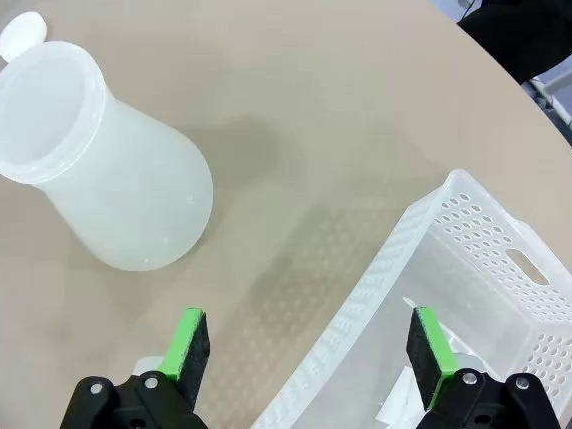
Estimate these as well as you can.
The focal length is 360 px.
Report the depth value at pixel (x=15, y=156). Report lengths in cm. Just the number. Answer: 9.2
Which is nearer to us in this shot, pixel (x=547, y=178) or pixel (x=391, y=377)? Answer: pixel (x=391, y=377)
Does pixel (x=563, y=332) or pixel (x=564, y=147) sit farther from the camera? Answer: pixel (x=564, y=147)
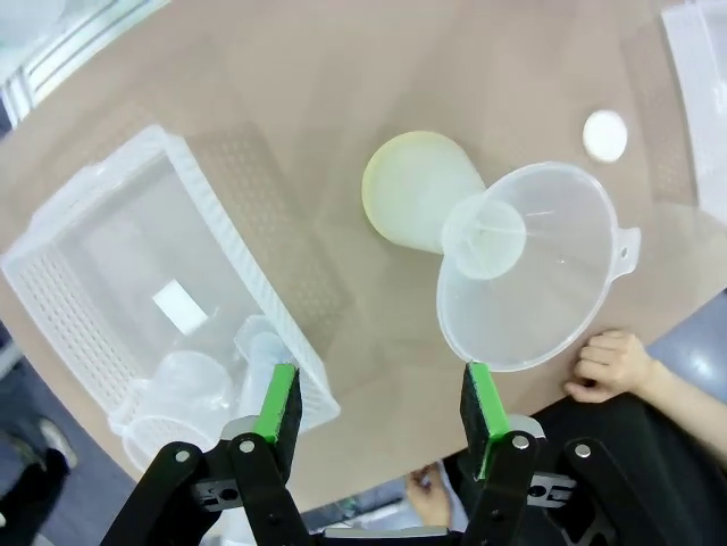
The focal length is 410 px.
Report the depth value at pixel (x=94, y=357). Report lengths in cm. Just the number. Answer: 34.9
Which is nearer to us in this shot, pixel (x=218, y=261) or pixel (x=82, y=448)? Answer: pixel (x=218, y=261)
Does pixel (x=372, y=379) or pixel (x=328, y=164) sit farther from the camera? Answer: pixel (x=372, y=379)
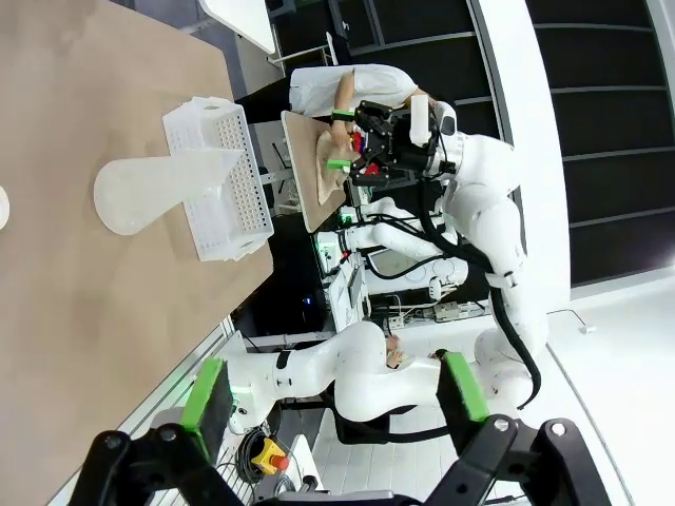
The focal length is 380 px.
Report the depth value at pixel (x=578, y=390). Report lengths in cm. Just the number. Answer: 282.6
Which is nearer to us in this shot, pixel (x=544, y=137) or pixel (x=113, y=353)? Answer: pixel (x=113, y=353)
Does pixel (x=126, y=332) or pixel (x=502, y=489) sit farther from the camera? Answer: pixel (x=502, y=489)
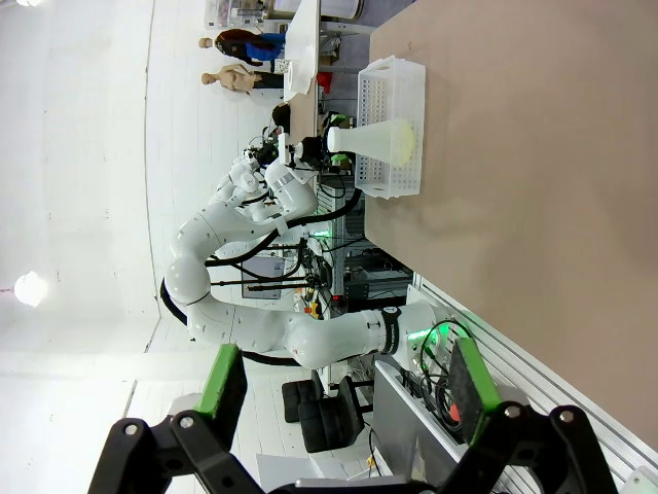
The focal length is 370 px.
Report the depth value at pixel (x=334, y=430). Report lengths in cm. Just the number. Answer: 264.0
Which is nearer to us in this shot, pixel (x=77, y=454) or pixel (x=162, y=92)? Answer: pixel (x=77, y=454)
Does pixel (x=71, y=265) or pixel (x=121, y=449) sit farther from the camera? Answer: pixel (x=71, y=265)
